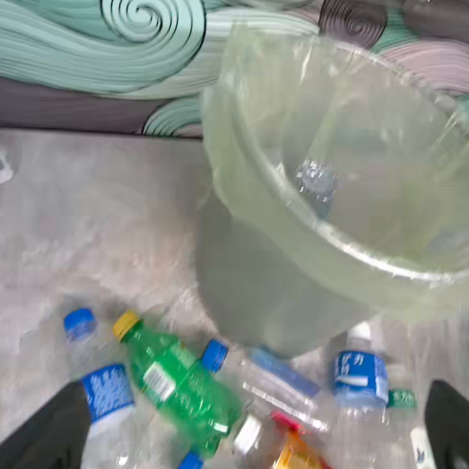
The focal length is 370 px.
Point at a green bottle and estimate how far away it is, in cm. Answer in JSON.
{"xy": [198, 403], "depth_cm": 36.6}
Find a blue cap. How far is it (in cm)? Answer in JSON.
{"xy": [212, 358], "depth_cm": 40.7}
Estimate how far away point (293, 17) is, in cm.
54.6
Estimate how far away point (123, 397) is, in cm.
35.0
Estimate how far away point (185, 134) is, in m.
0.66
